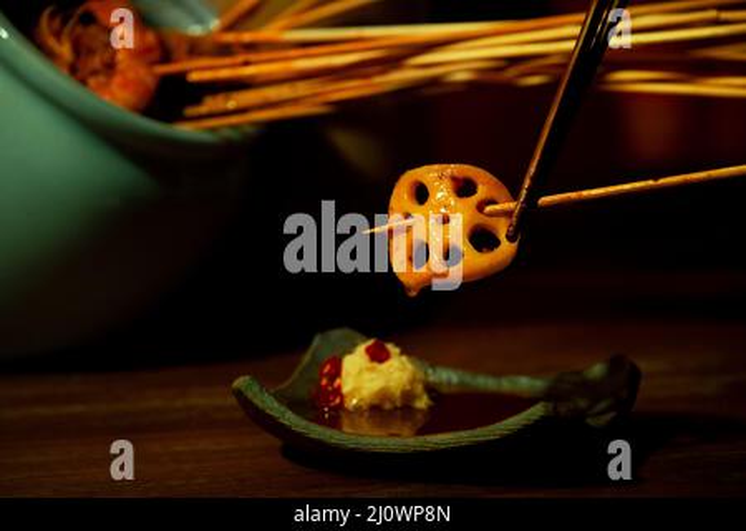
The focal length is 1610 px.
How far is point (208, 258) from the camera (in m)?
0.755
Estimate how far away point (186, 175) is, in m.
0.723
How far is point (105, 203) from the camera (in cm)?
70.6
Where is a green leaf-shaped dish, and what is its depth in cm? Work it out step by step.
Position in the image: (549, 402)
Opposite edges: (241, 405), (635, 395)
Apparent size = √((635 − 241)² + (405 − 395)²) = 394 px
Physical size ≈ 14.5 cm
Distance from the camera = focal length × physical size / apparent size = 1610 × 14.5 / 394 = 59.3 cm
